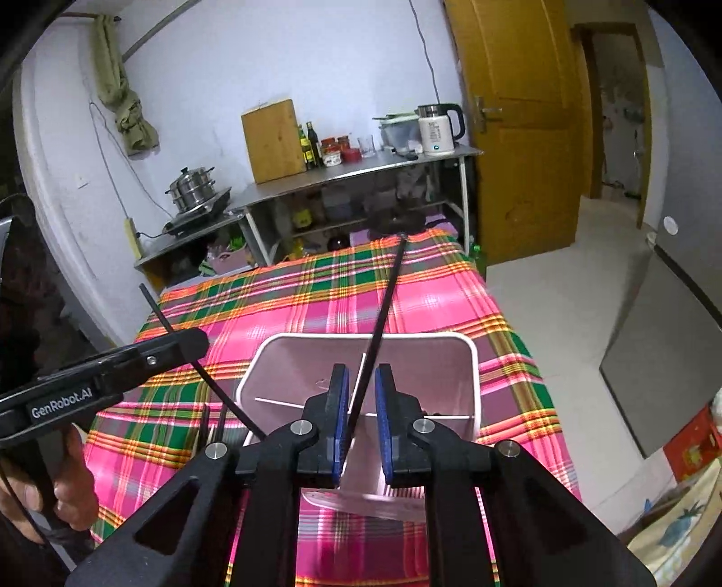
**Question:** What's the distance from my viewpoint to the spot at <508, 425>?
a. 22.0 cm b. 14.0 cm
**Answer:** a. 22.0 cm

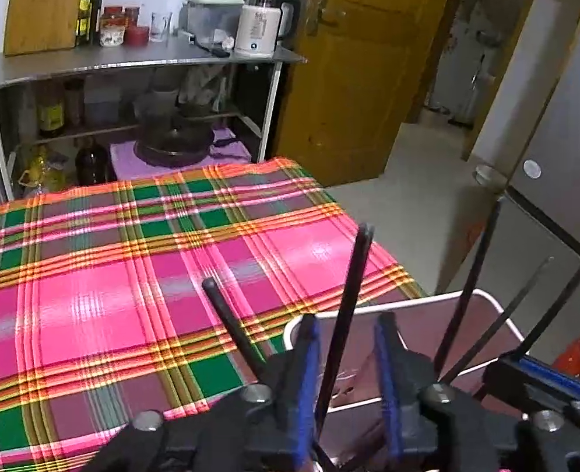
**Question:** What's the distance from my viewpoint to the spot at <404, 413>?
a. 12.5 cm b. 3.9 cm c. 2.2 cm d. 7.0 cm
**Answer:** d. 7.0 cm

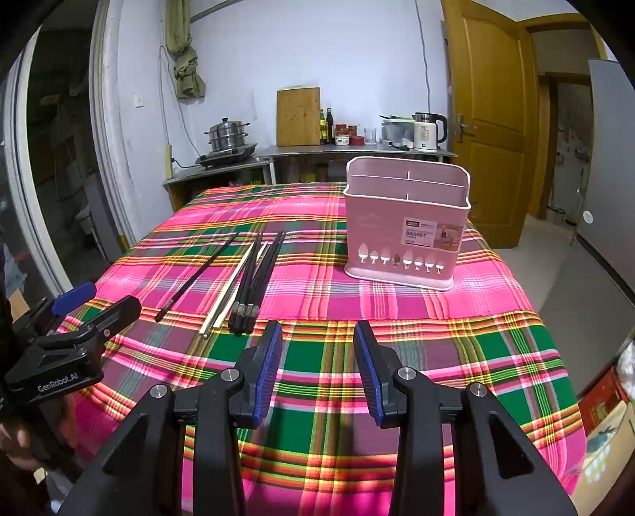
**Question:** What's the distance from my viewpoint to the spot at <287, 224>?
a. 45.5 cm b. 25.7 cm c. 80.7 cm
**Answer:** a. 45.5 cm

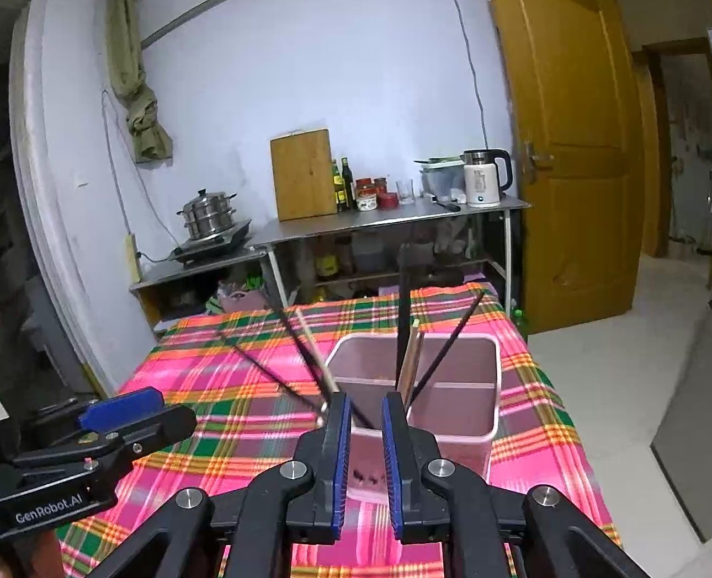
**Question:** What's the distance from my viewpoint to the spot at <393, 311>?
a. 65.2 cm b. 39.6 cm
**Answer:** a. 65.2 cm

